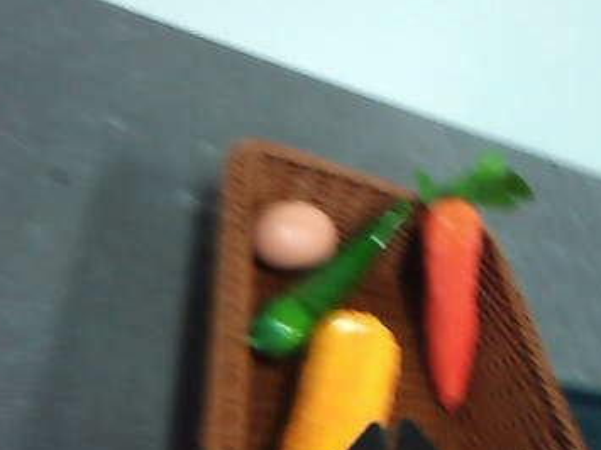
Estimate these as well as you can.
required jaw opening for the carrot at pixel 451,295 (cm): 3.4
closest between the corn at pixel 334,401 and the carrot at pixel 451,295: corn
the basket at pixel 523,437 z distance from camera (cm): 41.8
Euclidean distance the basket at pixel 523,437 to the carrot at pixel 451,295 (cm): 10.3
